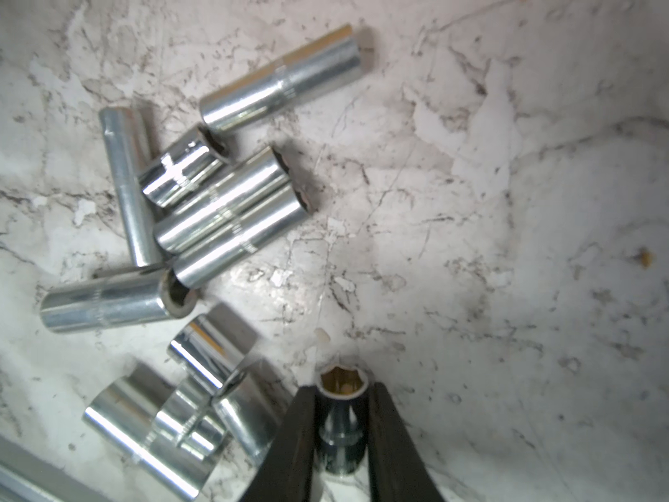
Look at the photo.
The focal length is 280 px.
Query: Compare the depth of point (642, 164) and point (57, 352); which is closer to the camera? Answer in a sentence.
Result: For point (642, 164) versus point (57, 352), closer to the camera is point (642, 164).
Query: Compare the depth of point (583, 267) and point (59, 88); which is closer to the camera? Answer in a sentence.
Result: For point (583, 267) versus point (59, 88), closer to the camera is point (583, 267).
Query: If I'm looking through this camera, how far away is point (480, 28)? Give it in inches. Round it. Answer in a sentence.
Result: The depth of point (480, 28) is 3 inches.
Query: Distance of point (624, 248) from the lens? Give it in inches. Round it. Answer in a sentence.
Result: Measured from the camera, point (624, 248) is 3 inches away.
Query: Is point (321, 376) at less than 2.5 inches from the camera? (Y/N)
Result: N.
